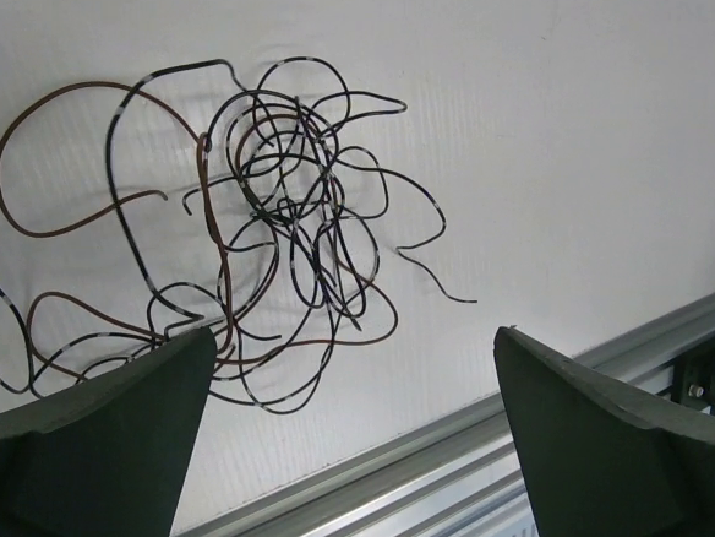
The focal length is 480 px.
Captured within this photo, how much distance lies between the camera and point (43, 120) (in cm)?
18.4

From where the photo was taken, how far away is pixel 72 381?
0.209 meters

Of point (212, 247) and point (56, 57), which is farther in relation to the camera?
point (212, 247)

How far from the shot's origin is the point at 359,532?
0.306 m

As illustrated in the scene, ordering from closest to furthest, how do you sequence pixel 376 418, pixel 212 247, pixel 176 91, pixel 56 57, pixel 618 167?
pixel 56 57 → pixel 176 91 → pixel 212 247 → pixel 376 418 → pixel 618 167

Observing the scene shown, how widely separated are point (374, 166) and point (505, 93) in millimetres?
95

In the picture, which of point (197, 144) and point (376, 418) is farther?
point (376, 418)

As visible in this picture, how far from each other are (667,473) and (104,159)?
0.210m

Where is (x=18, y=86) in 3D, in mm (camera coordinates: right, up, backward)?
(-126, 68, -179)

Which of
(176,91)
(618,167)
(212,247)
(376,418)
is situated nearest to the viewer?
(176,91)

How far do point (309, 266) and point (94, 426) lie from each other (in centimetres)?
17.0

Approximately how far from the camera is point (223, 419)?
0.246 m

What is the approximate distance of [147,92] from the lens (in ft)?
0.652

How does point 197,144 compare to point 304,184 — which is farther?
point 304,184

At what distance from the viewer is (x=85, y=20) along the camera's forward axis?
18.4 cm

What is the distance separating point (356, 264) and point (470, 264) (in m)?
0.080

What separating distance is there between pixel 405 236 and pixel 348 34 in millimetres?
106

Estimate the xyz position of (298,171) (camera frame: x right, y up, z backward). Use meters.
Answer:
(-0.029, 0.047, -0.235)

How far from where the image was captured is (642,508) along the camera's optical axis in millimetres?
72

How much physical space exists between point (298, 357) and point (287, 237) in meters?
0.066

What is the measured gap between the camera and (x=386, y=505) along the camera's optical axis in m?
0.312

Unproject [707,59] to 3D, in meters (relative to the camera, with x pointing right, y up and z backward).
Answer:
(0.260, 0.155, -0.358)

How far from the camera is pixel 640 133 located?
34.3 cm
